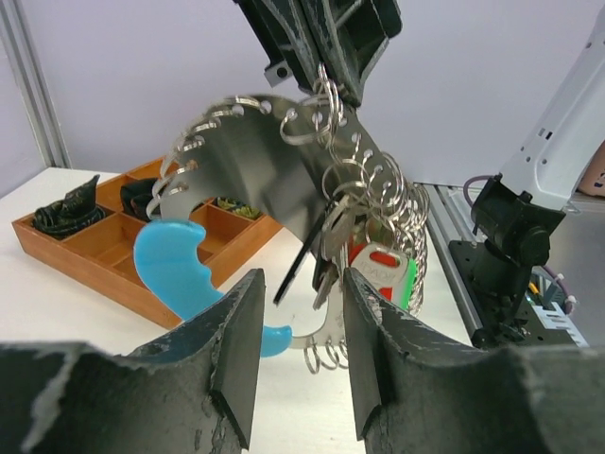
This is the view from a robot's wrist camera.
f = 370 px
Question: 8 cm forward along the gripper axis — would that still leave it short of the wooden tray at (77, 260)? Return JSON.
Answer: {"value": true}

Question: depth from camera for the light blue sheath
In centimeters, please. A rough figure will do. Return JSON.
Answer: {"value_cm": 15}

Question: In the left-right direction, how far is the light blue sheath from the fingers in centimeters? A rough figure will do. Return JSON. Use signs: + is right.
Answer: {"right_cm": -5}

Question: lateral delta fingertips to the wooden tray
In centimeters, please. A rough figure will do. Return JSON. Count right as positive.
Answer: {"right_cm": -27}

